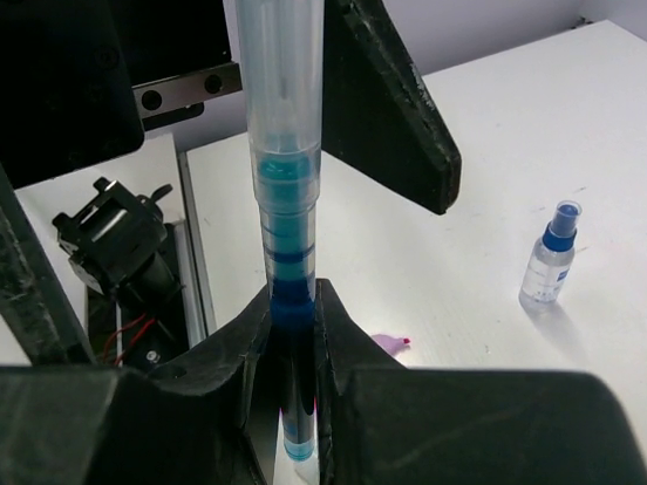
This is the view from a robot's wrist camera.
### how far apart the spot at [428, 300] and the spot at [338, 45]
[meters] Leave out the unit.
0.387

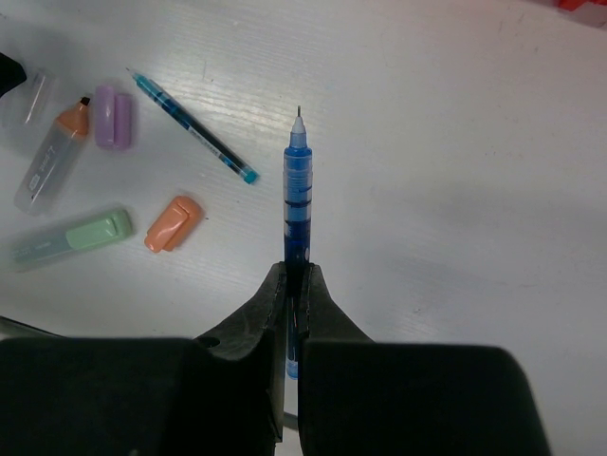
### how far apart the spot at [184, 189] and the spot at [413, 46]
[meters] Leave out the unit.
0.195

